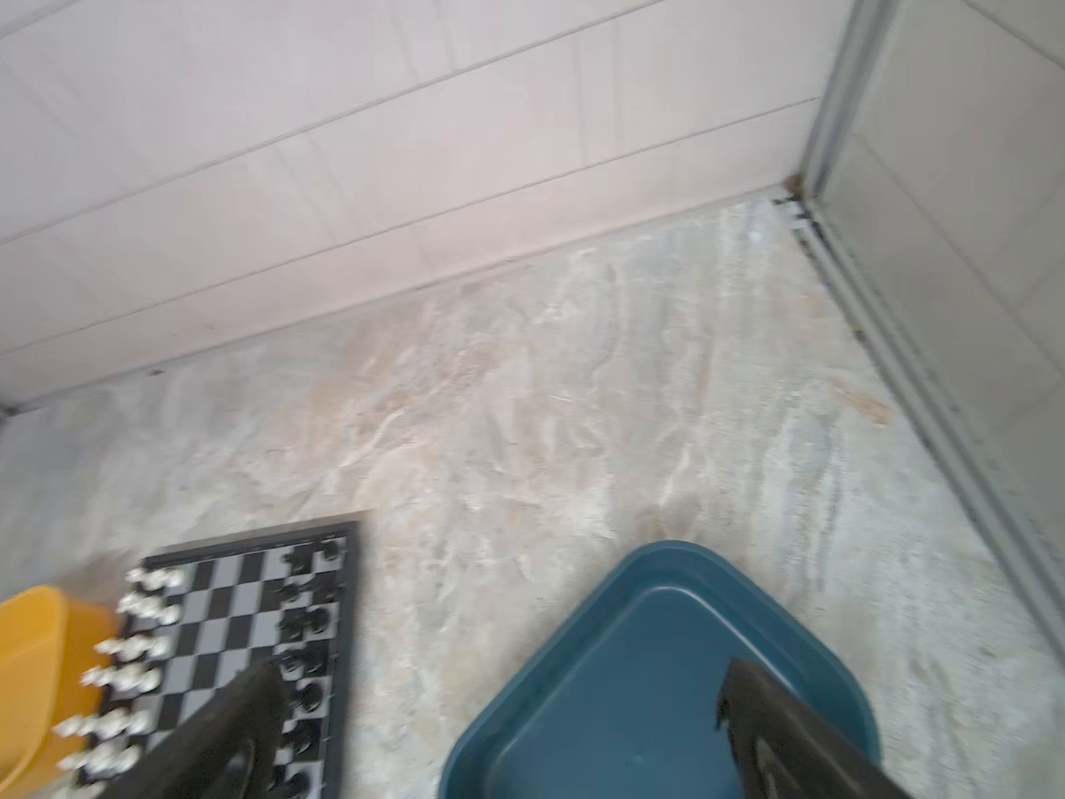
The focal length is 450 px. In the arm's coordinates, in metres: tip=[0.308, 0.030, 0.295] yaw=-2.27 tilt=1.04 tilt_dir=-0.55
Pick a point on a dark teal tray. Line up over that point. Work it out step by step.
Dark teal tray: at (600, 722)
Going straight down, the gripper lands at: (594, 716)
Error right in the picture ≈ 0.004 m
Error up in the picture ≈ -0.003 m
Picture right, in the arm's axes = (cos(yaw), sin(yaw)) = (cos(-2.27), sin(-2.27)) = (-0.644, -0.765)
Picture up, in the arm's axes = (-sin(yaw), cos(yaw)) = (0.765, -0.644)
Move = error right · picture right + error up · picture up = 0.004 · (-0.644, -0.765) + (-0.003) · (0.765, -0.644) = (-0.005, -0.001) m
New position = tip + move = (0.308, 0.030) + (-0.005, -0.001) = (0.303, 0.029) m
Length of the move = √((-0.005)² + (-0.001)²) = 0.005 m
Lined up before the move (within 0.02 m)? 0.005 < 0.02, so yes
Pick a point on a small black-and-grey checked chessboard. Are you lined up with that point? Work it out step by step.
Small black-and-grey checked chessboard: at (227, 634)
Going straight down, the gripper lands at: (594, 716)
Error right in the picture ≈ -0.321 m
Error up in the picture ≈ 0.066 m
Picture right, in the arm's axes = (cos(yaw), sin(yaw)) = (cos(-2.27), sin(-2.27)) = (-0.644, -0.765)
Picture up, in the arm's axes = (-sin(yaw), cos(yaw)) = (0.765, -0.644)
Move = error right · picture right + error up · picture up = -0.321 · (-0.644, -0.765) + 0.066 · (0.765, -0.644) = (0.257, 0.203) m
New position = tip + move = (0.308, 0.030) + (0.257, 0.203) = (0.565, 0.233) m
Length of the move = √(0.257² + 0.203²) = 0.328 m
Lined up (within 0.02 m)? 0.328 ≥ 0.02, so no
